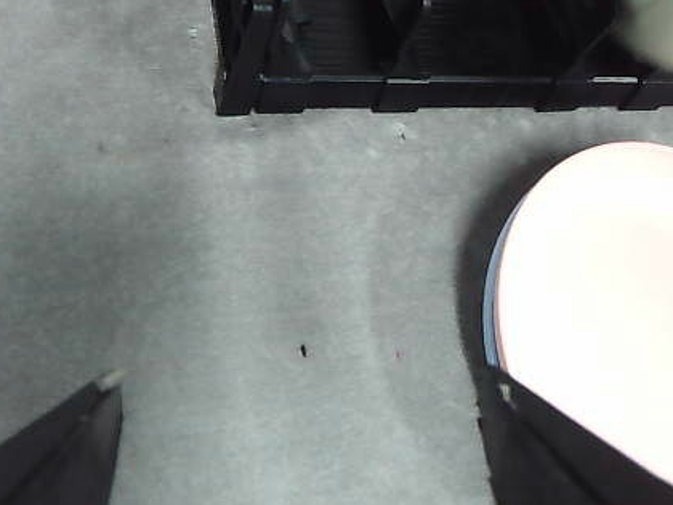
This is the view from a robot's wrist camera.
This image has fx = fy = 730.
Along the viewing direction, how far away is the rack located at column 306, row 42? 352 millimetres.
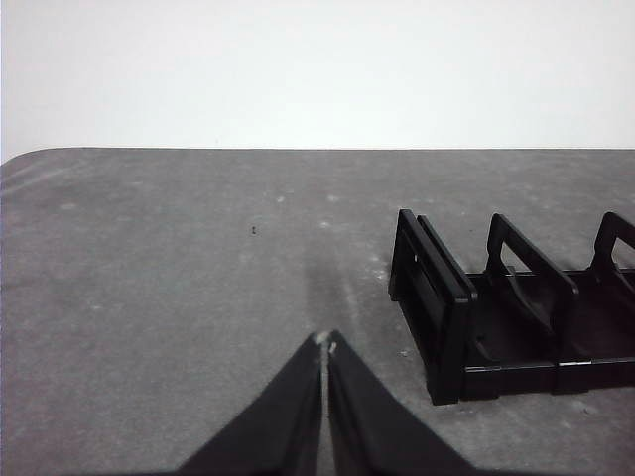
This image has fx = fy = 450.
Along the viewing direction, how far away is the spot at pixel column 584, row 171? 674 millimetres.
